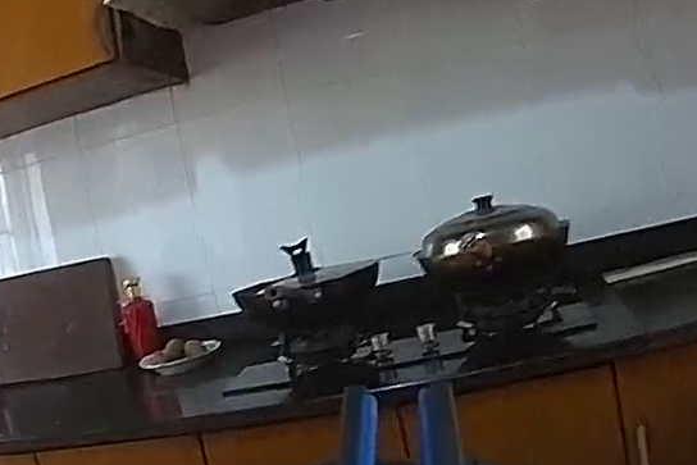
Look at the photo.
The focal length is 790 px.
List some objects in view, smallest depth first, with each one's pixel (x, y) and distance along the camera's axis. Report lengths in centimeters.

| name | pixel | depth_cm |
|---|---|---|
| silver lidded pot | [493, 247] | 144.0 |
| black wok | [311, 299] | 146.1 |
| black gas stove | [469, 336] | 146.6 |
| red plastic bottle | [142, 336] | 183.3 |

